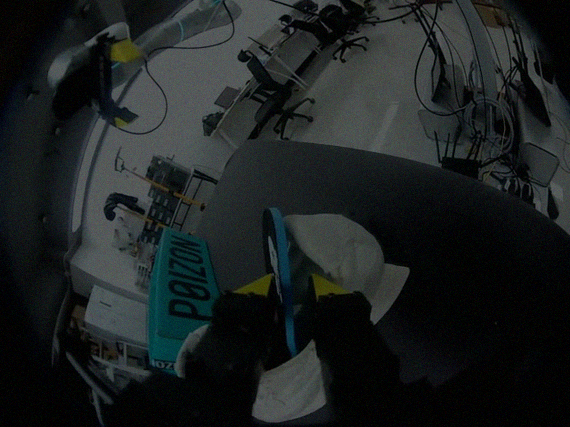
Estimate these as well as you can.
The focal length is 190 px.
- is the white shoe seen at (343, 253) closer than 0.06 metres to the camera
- no
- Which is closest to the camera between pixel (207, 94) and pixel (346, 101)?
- pixel (346, 101)
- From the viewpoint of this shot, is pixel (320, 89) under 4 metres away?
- yes
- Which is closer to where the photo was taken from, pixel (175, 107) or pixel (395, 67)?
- pixel (395, 67)
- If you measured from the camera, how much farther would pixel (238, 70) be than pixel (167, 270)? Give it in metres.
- 2.14 metres
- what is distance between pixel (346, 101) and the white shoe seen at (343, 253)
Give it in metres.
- 1.99 metres
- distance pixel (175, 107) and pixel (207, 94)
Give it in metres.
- 0.57 metres
